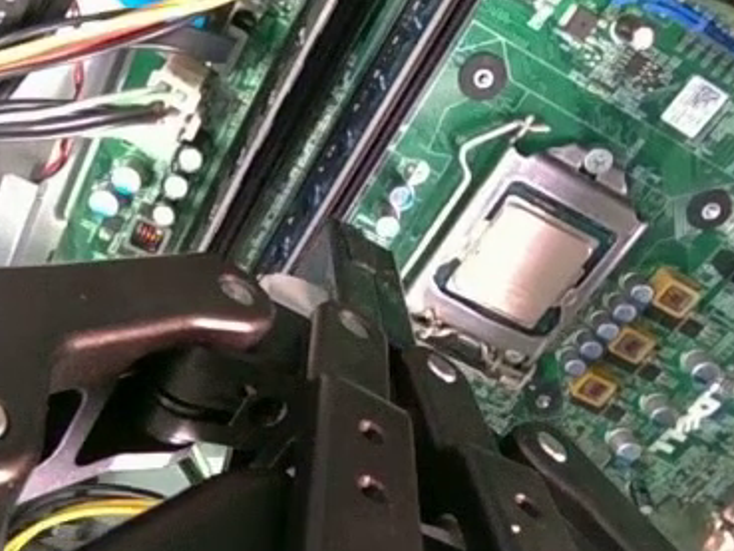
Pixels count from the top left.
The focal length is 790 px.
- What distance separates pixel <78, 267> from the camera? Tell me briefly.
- Pixel <78, 267> sits 102 millimeters from the camera.
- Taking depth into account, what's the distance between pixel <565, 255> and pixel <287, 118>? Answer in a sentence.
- The actual distance between pixel <565, 255> and pixel <287, 118> is close to 85 millimeters.
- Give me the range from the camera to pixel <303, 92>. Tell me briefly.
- The depth of pixel <303, 92> is 200 millimeters.
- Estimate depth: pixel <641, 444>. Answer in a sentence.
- As far as I can tell, pixel <641, 444> is 266 millimeters from the camera.
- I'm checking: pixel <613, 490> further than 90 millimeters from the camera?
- Yes
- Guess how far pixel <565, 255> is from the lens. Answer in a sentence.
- As far as I can tell, pixel <565, 255> is 224 millimeters from the camera.
